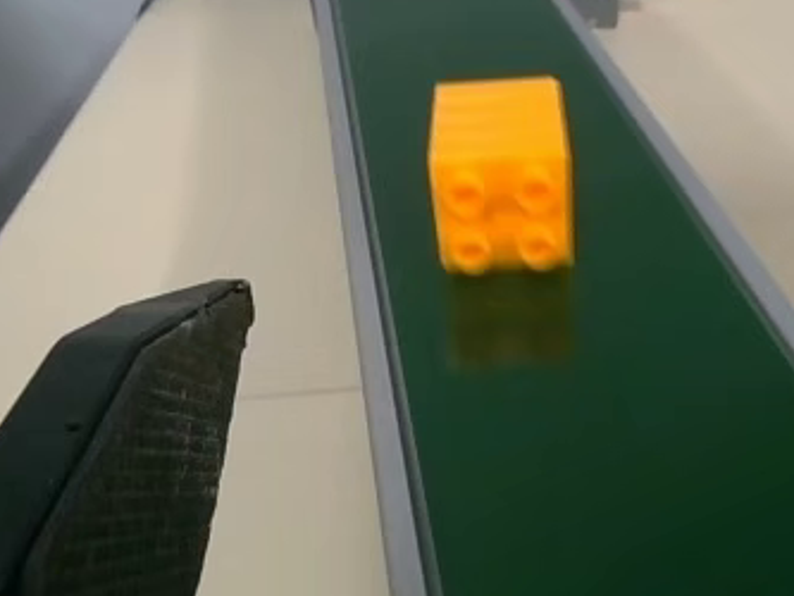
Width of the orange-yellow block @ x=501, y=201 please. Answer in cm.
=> 2.9 centimetres
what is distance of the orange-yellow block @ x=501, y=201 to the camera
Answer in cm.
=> 20.4 centimetres
